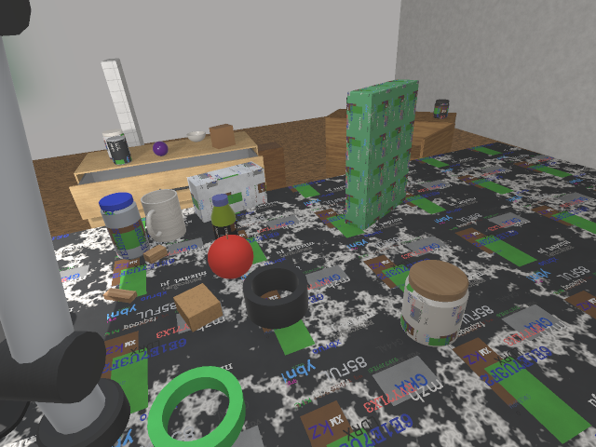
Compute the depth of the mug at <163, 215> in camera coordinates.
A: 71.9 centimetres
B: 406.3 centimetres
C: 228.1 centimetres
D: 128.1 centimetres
A
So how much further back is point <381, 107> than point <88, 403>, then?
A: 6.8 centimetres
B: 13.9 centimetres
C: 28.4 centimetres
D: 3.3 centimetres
C
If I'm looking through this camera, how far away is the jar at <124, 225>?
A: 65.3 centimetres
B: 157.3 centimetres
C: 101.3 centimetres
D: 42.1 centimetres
A
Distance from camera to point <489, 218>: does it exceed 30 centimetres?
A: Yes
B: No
A
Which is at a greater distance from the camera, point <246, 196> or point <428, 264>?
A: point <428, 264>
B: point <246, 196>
B
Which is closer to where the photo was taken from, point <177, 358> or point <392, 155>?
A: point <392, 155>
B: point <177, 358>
B
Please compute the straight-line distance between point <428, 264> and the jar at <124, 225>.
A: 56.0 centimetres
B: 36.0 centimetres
A
